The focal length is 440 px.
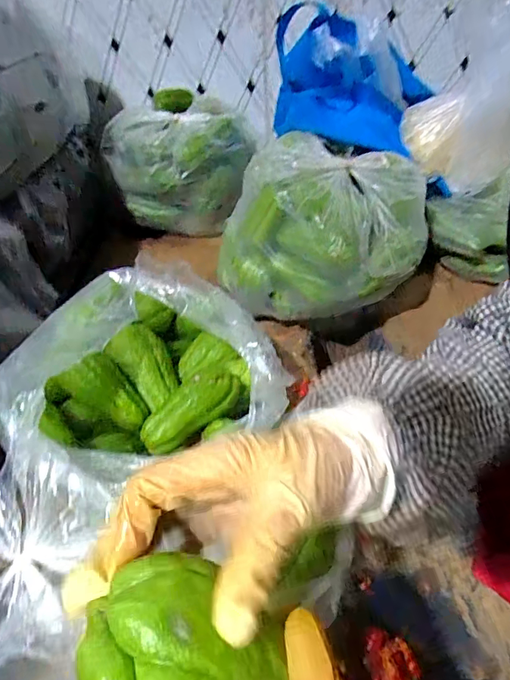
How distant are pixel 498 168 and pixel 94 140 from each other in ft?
2.411

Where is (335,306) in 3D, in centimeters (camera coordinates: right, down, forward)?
(12.3, -5.1, 66.6)

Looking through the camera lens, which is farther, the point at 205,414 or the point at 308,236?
the point at 308,236

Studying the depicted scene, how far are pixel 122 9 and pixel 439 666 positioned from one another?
3.592 ft

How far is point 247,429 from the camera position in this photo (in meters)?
0.441

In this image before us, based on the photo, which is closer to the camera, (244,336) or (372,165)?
(244,336)

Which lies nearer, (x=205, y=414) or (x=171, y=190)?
(x=205, y=414)

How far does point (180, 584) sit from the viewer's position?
168 millimetres

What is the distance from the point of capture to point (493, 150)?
73.8cm

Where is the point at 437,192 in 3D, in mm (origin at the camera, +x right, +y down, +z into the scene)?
(317, -258, 762)

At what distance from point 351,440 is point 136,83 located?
1.032 metres

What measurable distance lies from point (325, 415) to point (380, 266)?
440 mm

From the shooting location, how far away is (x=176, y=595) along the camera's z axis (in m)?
0.163

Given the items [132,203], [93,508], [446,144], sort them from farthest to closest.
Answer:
[132,203]
[446,144]
[93,508]

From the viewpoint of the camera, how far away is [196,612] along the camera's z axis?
161 millimetres

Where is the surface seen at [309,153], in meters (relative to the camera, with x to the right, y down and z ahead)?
(0.081, -0.275, 0.647)

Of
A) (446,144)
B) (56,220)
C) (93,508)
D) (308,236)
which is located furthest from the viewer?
(56,220)

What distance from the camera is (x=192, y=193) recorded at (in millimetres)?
866

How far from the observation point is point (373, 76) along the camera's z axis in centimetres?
71.2

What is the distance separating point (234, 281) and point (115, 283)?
187 mm

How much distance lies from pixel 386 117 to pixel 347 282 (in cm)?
37.8

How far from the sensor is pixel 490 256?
74.7 centimetres

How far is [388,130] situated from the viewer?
0.812 meters
